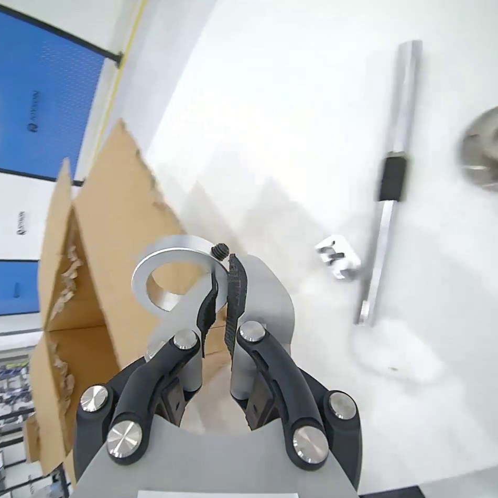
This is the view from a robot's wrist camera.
Q: How wide is the small metal block, so I know how far to open the claw, in inches? Leave out the unit.
A: 1.0
Q: Where along the depth axis is the long metal rod, counting from the camera, in inches? Leave out the unit.
A: 7.2
Q: What's the distance between the small metal block at column 336, row 257 and the long metal rod at column 388, row 179, in inches? Leave out the unit.
A: 3.0
Q: how long the small metal block in real life
(Unit: inches) Leave out the unit.
A: 1.8
